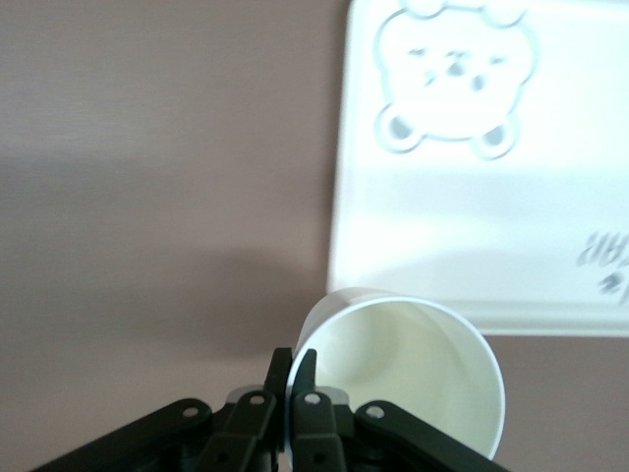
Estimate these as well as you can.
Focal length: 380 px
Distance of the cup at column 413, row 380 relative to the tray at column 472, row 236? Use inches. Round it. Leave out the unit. 4
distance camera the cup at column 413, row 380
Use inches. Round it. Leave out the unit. 8
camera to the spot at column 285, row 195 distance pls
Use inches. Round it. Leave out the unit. 9
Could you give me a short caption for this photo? Gripper holding a white cup beside a bear-decorated tray
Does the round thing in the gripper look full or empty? It looks empty.
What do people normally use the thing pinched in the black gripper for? It is normally used for holding a drink.
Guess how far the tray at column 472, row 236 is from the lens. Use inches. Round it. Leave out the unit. 10
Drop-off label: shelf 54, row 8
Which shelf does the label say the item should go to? The label says it should go to shelf 54.
